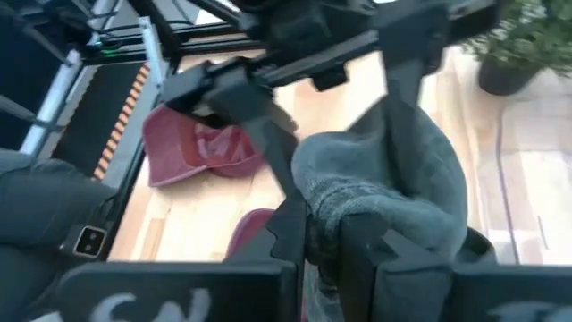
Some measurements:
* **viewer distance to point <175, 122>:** 0.529 meters
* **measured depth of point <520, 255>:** 0.348 meters
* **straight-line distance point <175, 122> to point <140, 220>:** 0.182 meters
